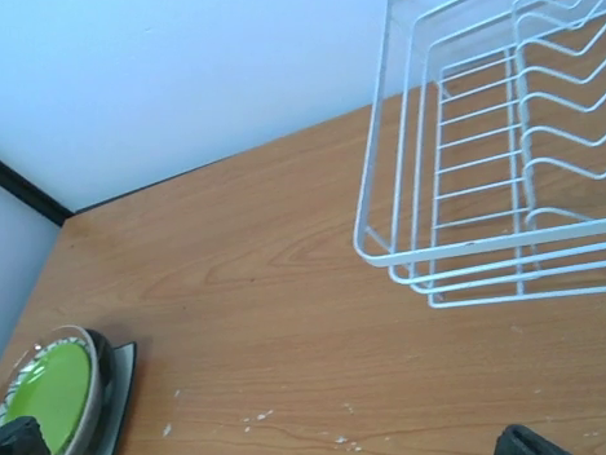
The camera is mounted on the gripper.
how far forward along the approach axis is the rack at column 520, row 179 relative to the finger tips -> around 330 millimetres
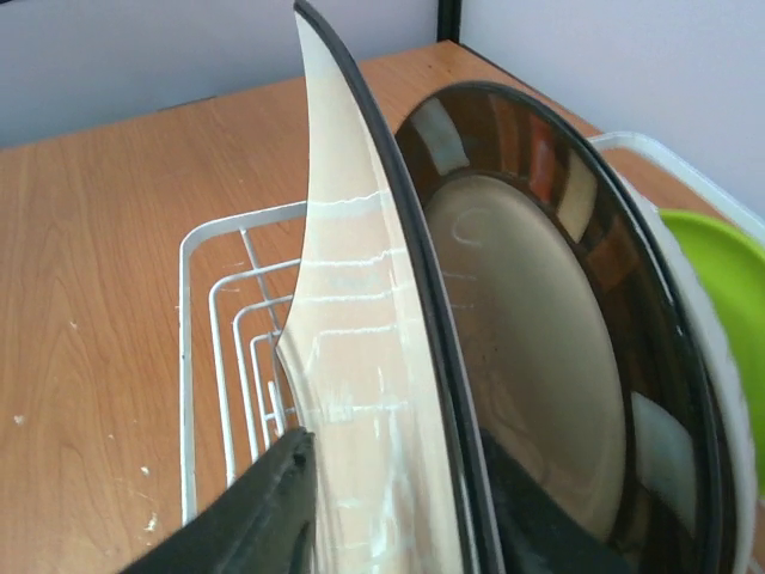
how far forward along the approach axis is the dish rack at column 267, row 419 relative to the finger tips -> around 159 millimetres
